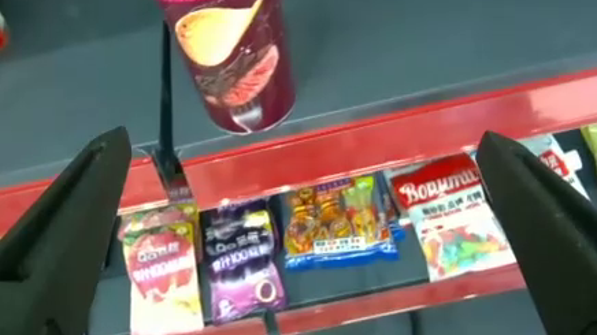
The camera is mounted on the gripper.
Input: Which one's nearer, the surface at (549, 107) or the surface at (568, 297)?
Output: the surface at (568, 297)
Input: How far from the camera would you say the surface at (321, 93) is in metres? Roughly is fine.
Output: 0.31 m
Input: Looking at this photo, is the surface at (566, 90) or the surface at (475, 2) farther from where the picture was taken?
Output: the surface at (475, 2)
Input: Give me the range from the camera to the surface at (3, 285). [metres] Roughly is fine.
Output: 0.07 m
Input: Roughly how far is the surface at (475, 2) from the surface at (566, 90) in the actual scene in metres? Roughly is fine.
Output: 0.10 m
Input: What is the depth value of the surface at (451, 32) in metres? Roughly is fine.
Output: 0.33 m
